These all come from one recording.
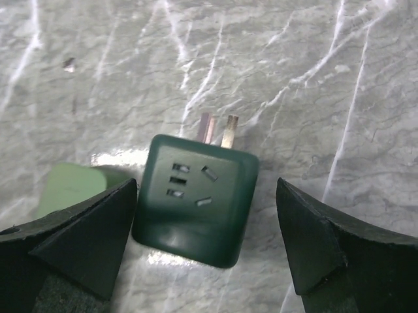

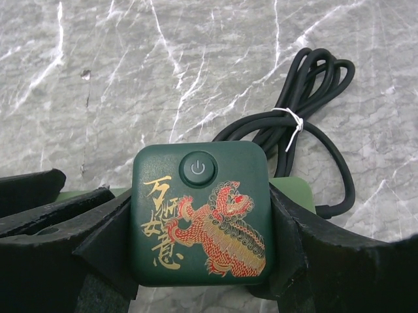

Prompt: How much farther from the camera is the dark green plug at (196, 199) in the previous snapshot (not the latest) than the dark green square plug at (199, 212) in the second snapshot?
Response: 3.0 cm

